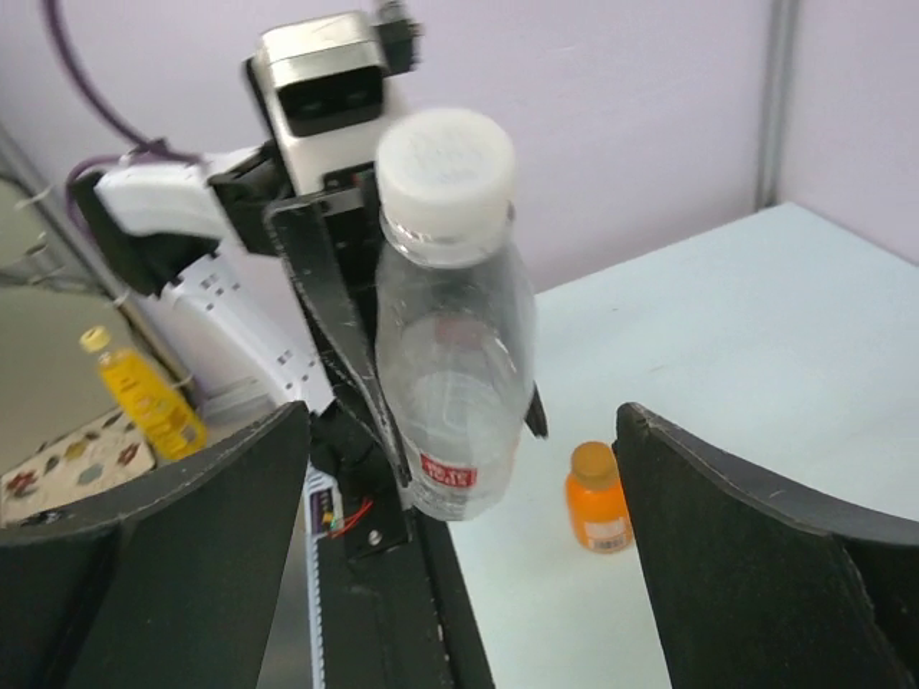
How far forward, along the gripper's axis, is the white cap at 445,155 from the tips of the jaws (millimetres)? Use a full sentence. Ignoring sideways offset, the white cap at 445,155 is ahead of the fingertips along the gripper's pointing direction by 51 millimeters.
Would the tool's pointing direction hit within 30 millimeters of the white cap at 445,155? nope
